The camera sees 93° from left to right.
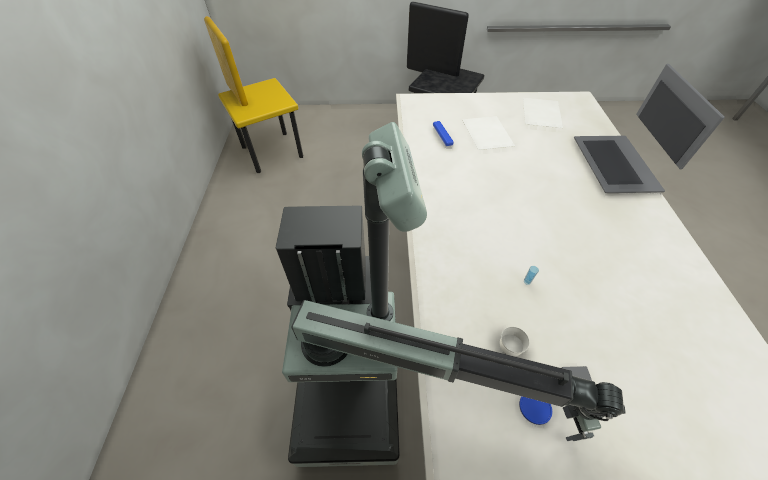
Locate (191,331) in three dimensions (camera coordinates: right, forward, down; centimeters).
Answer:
(-114.0, 217.4, 54.2)

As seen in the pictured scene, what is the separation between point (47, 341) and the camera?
4.955 feet

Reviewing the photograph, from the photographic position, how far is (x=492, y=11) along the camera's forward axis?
306.2 cm

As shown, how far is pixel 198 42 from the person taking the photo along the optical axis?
283.8cm

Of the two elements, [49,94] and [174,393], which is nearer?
[49,94]

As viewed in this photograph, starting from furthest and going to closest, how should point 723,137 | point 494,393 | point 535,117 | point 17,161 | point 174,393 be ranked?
point 723,137 > point 535,117 > point 174,393 > point 17,161 > point 494,393

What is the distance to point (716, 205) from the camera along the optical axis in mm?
2814

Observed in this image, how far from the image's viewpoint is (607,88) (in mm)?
3621

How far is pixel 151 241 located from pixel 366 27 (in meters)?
2.399

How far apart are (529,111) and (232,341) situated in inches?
89.48

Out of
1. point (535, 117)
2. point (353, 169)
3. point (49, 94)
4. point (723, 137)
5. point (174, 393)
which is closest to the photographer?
point (49, 94)

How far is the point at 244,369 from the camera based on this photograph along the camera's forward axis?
203.3 cm

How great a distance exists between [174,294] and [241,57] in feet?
7.288

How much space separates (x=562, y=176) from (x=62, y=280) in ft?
7.881

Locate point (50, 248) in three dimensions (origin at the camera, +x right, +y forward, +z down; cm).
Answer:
(-139.1, 153.1, 3.5)

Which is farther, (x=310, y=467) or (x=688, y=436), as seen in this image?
(x=310, y=467)

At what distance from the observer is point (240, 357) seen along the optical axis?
81.71 inches

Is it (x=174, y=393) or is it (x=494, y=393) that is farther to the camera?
(x=174, y=393)

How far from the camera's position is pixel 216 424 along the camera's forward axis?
1860mm

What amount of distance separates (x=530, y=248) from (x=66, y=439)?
2.190m

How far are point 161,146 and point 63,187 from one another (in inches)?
32.12

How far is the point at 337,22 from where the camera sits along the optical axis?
122.14 inches

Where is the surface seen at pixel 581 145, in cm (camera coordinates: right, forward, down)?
(110.4, 205.3, -52.8)
